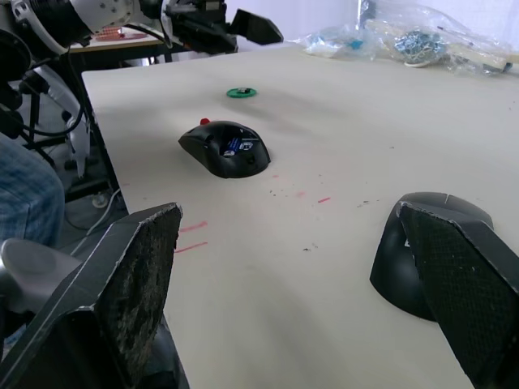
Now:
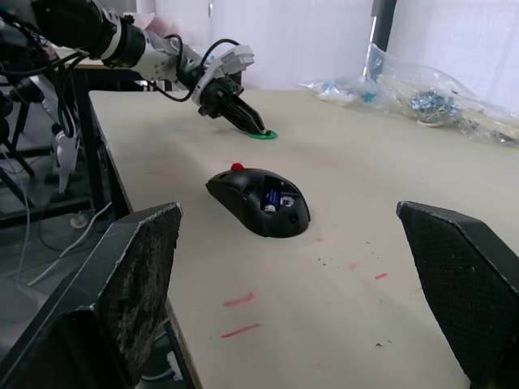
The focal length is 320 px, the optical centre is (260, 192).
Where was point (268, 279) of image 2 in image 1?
[221, 209]
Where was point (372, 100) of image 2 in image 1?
[360, 48]
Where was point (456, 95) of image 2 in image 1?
[442, 30]
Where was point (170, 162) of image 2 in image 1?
[152, 127]
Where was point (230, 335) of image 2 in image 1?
[182, 250]
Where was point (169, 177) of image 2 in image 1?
[149, 139]
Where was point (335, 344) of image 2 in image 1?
[266, 250]
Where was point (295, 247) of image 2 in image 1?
[251, 184]
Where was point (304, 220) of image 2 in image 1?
[262, 160]
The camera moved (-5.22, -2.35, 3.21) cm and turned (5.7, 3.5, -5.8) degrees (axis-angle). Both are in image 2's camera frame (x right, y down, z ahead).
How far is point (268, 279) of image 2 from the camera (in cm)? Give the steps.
Match in image 1: (221, 209)
Lens distortion: small
Without the rotation = (221, 209) rotated by (-5.7, -3.5, 5.8) degrees = (197, 236)
Parallax in x = 197 - 268 = -71 px
Pixels from centre = 197 - 260 = -63 px
Depth = (focal length · move right - pixels from centre · move ahead) / parallax = (320 · (-5.22) - (-63) · 3.21) / (-71) = (-1670.4 - (-202.23)) / (-71) = -1468.17 / (-71) = 20.7 cm
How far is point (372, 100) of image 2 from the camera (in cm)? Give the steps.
Match in image 1: (360, 48)
Lens distortion: small
Without the rotation = (360, 48) rotated by (-5.7, -3.5, 5.8) degrees = (347, 96)
Parallax in x = 347 - 372 = -25 px
Pixels from centre = 347 - 260 = 87 px
Depth = (focal length · move right - pixels from centre · move ahead) / parallax = (320 · (-5.22) - 87 · 3.21) / (-25) = (-1670.4 - 279.27) / (-25) = -1949.67 / (-25) = 78.0 cm
